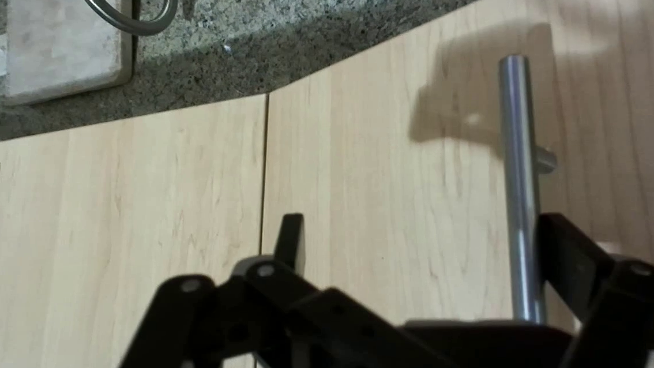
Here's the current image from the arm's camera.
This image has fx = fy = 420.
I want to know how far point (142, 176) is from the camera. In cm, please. About 39.1 cm
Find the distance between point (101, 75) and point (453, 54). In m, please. About 0.824 m
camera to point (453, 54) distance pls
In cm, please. About 28.4 cm
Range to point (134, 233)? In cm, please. About 38.3 cm
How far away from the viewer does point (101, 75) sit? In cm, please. About 88.6 cm
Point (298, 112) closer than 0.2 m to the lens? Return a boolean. False
